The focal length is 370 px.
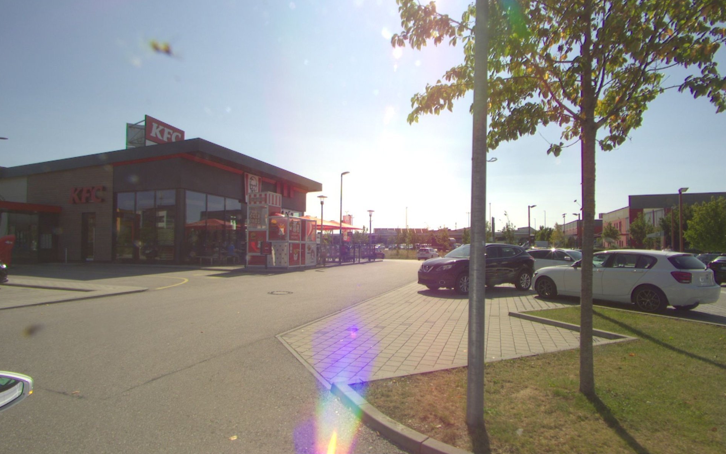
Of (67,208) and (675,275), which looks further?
(67,208)

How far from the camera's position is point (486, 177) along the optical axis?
2944mm

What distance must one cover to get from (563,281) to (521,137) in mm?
7848

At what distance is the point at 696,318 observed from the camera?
8203 millimetres

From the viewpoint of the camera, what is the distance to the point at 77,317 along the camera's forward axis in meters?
7.02

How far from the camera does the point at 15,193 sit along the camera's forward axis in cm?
2545

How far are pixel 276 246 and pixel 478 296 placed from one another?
10672 mm

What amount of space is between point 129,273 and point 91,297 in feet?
25.1

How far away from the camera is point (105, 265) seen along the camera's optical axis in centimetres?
2035

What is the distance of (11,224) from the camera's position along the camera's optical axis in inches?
1006

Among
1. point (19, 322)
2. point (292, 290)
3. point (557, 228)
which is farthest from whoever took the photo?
point (557, 228)

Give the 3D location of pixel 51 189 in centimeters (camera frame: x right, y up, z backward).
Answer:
(-2000, 232, -2403)

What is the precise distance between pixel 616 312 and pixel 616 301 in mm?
603

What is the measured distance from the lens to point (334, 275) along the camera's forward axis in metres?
17.4

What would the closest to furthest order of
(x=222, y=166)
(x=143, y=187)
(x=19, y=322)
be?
(x=19, y=322) < (x=143, y=187) < (x=222, y=166)

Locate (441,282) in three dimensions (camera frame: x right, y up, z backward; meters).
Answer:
(2.43, -1.66, -11.52)

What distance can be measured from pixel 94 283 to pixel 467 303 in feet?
39.2

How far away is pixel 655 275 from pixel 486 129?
322 inches

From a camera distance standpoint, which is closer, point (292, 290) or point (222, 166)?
point (292, 290)

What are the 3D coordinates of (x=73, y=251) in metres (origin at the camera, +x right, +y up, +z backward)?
(-17.94, -1.46, -23.14)

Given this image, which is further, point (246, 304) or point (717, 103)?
point (246, 304)

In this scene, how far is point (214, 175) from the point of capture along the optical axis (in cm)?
2289

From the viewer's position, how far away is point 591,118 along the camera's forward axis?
11.6ft
